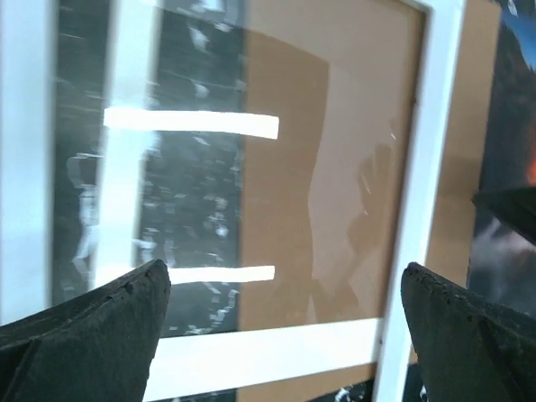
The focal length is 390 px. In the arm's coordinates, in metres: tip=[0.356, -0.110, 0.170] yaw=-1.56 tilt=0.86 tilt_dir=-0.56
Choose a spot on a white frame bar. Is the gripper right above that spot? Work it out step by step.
White frame bar: pixel (22, 22)
Going straight down, the gripper lands at: (171, 211)
Error right in the image ~ -0.078 m
Error up in the image ~ 0.114 m
Image right, in the arm's axes = (cos(yaw), sin(yaw)) = (cos(-1.56), sin(-1.56)) = (0.011, -1.000)
Image up, in the arm's axes = (-sin(yaw), cos(yaw)) = (1.000, 0.011)
Move = error right * image right + error up * image up = -0.078 * (0.011, -1.000) + 0.114 * (1.000, 0.011) = (0.113, 0.079) m
New position = tip + move = (0.356, -0.110) + (0.113, 0.079) = (0.469, -0.031) m
Length of the move = sqrt(0.113**2 + 0.079**2) = 0.138 m
Lined up (within 0.02 m)? 0.138 >= 0.02, so no
